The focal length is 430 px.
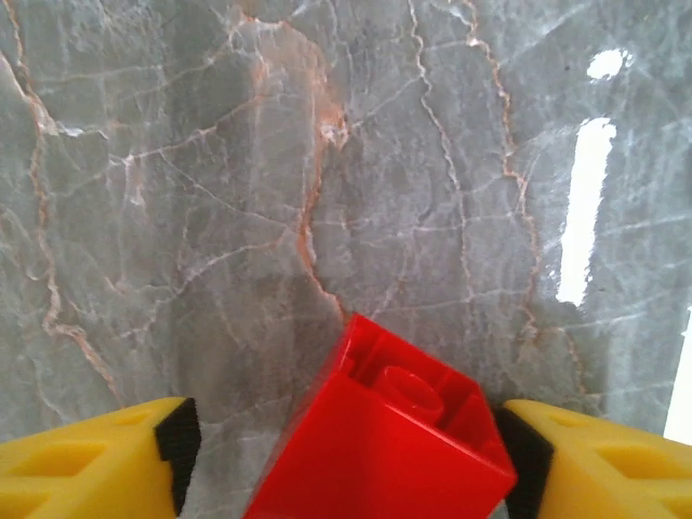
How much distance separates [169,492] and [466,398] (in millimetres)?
60

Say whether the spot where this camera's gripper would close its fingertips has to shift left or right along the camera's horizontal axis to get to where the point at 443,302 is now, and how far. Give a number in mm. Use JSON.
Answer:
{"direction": "right", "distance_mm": 21}

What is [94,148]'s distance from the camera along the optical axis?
95mm

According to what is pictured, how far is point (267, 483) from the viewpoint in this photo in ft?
0.219

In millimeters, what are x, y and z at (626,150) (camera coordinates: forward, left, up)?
(81, -55, 21)

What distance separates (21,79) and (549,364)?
13.2cm

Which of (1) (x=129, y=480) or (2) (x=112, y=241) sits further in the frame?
(2) (x=112, y=241)

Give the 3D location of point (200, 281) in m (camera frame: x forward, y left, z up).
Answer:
(0.097, 0.032, -0.005)

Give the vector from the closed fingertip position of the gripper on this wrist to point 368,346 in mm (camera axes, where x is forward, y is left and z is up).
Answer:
(-11, -4, 18)

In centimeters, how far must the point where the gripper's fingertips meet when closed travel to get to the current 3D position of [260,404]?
2.1

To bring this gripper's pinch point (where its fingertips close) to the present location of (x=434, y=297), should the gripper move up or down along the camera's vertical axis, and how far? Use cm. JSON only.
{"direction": "up", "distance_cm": 2.7}

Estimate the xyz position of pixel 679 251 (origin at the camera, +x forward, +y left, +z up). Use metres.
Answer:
(0.082, -0.066, 0.002)

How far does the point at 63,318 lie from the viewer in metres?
0.104

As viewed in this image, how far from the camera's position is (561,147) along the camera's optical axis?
82 mm

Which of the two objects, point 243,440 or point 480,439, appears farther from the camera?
point 243,440

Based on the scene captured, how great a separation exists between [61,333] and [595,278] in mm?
123

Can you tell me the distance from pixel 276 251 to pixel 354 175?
0.077ft

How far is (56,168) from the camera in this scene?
97 millimetres

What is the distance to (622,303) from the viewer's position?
0.085 meters

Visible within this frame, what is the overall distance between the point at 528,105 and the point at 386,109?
0.090 feet

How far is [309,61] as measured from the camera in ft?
0.282

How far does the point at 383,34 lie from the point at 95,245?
79mm

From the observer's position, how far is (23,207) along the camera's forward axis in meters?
0.100

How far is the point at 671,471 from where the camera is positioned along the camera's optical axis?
2.52 inches

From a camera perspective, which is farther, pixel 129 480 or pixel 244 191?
pixel 244 191
